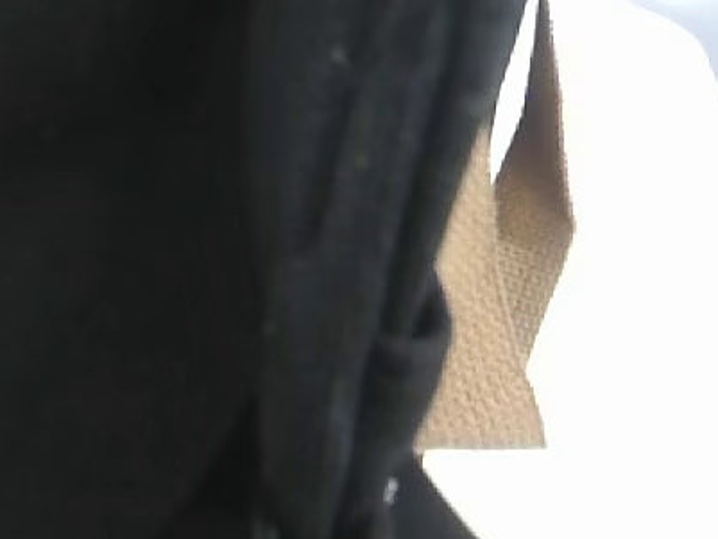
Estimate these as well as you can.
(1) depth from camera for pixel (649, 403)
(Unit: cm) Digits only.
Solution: 24.1
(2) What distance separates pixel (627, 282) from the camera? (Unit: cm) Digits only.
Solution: 27.3
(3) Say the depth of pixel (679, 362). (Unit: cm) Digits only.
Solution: 25.9
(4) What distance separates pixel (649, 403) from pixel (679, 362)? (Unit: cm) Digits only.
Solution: 2.5
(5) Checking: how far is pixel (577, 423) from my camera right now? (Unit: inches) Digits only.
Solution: 8.8
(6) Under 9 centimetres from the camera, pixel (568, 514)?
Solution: No
